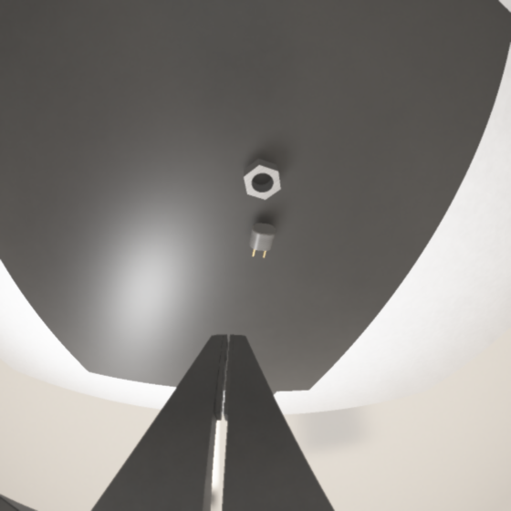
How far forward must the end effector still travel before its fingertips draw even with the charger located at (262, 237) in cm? 18.2 centimetres
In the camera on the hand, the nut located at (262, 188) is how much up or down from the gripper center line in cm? Up: 1.5 centimetres
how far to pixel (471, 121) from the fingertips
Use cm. 32.9 centimetres
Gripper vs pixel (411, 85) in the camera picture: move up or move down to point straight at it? Up
